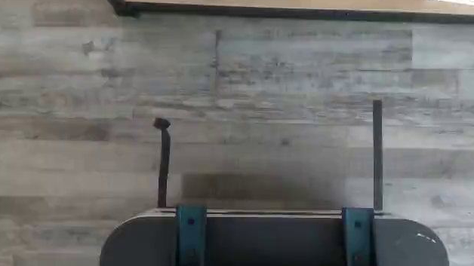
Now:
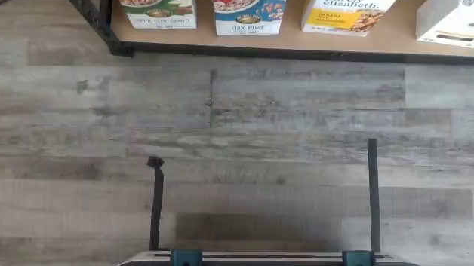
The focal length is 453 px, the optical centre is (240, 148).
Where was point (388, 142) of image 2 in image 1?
[393, 103]
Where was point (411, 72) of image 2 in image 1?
[419, 32]
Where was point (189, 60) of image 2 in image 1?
[194, 21]
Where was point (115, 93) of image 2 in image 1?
[121, 54]
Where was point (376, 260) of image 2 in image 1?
[375, 216]
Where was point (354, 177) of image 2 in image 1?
[359, 138]
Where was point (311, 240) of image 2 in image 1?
[315, 199]
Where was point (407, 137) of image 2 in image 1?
[413, 98]
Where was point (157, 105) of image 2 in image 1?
[162, 66]
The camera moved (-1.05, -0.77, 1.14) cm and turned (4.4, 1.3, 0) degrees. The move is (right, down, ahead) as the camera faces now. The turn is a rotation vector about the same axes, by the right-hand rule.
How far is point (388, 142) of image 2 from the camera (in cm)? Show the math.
Match in image 1: (393, 103)
Lens distortion: small
With the camera's turn undone = (393, 103) rotated by (-4.4, -1.3, 0) degrees = (381, 138)
Parallax in x = 381 − 388 = -7 px, too small to triangulate
Depth by eye ≈ 97.7 cm
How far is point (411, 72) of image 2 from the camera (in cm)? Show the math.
Match in image 1: (419, 32)
Lens distortion: small
With the camera's turn undone = (419, 32) rotated by (-4.4, -1.3, 0) degrees = (404, 69)
Parallax in x = 404 − 411 = -7 px, too small to triangulate
Depth by eye ≈ 99.4 cm
